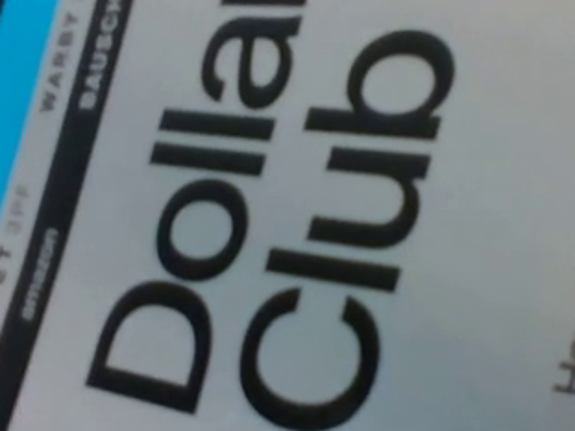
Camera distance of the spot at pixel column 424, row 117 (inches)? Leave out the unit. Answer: 5.6
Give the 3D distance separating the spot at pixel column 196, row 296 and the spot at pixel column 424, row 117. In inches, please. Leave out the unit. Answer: 1.5
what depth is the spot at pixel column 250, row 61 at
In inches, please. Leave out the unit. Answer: 6.2
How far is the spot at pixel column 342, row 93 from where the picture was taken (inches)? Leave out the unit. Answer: 5.9
